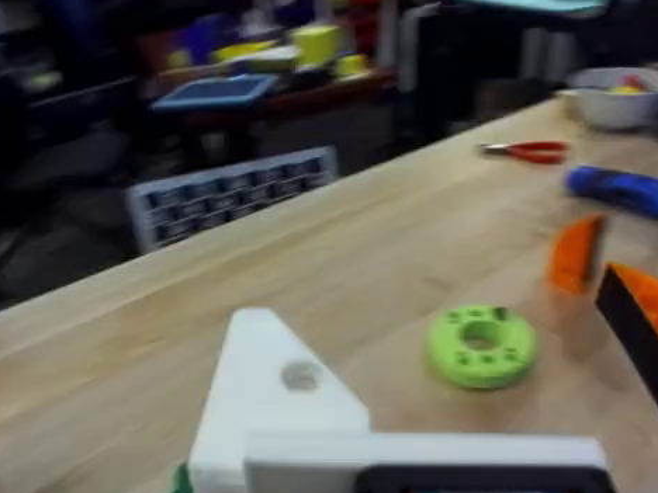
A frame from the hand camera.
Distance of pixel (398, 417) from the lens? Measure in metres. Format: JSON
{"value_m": 0.395}

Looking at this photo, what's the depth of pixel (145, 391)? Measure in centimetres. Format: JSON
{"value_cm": 45.8}

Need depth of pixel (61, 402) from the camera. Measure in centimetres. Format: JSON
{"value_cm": 46.1}

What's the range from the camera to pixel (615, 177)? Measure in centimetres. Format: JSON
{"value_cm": 60.8}

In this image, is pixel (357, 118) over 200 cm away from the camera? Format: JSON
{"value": true}

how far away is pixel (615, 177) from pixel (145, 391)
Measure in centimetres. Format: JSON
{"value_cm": 57.3}

